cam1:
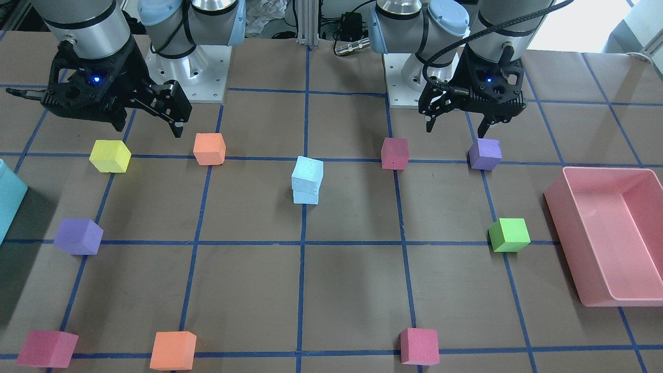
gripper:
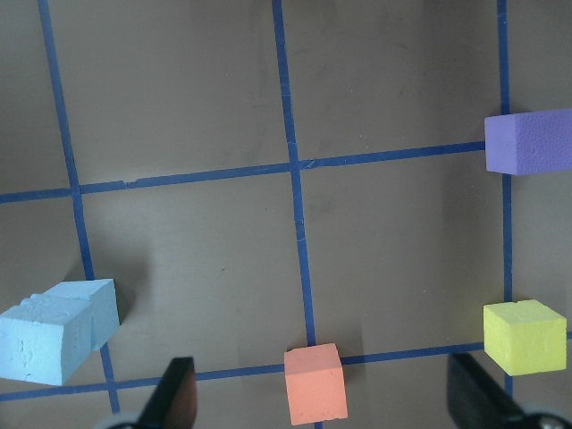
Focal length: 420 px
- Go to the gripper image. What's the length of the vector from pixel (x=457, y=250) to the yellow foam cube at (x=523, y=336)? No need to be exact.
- 0.11 m
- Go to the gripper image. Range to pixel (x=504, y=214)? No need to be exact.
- 0.47 m
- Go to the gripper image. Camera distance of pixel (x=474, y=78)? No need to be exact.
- 0.45 m
